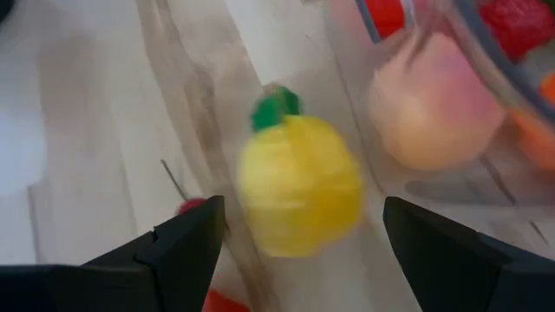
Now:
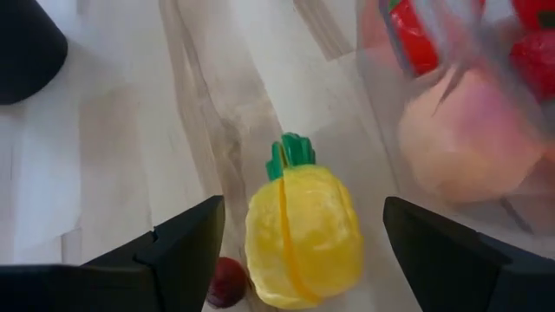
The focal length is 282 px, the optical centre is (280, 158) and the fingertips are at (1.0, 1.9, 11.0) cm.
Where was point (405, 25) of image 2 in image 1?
out of view
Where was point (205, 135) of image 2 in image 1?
[177, 82]
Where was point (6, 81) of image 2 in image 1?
out of view
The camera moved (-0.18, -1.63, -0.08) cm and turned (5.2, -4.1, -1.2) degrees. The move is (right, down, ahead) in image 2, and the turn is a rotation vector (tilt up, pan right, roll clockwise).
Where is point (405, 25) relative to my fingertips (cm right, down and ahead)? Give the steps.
Match in image 1: out of view, so can't triangulate
Estimated depth: about 13.3 cm
Right of the camera: about 6.0 cm
Down from the camera: about -6.4 cm
From the fingertips = (right, down, depth) - fingertips = (6.0, -6.4, 13.3) - (1.0, 1.9, 11.0) = (5.0, -8.3, 2.3) cm
If I closed now, would that point be between the fingertips? no
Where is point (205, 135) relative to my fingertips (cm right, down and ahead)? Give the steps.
Match in image 1: (177, 82)
Lens distortion: small
Without the rotation = (177, 82) rotated by (-5.2, 4.1, 1.2) degrees = (202, 108)
Parallax in y = 108 - 135 = -27 px
Pixels from centre = 108 - 158 = -50 px
Depth = (focal length * move down - pixels from centre * move ahead) / parallax = (282 * (-1.63) - (-50) * (-0.08)) / (-27) = (-459.66 - 4) / (-27) = -463.66 / (-27) = 17.2 cm
Right of the camera = (x - centre x) * depth / focal length = (205 - 280) * 17.2 / 282 = -4.6 cm
Down from the camera = (y - centre y) * depth / focal length = (135 - 158) * 17.2 / 282 = -1.4 cm
From the fingertips = (right, down, depth) - fingertips = (-4.6, -1.4, 17.2) - (1.0, 1.9, 11.0) = (-5.6, -3.3, 6.2) cm
If I closed now, would that point be between the fingertips? no
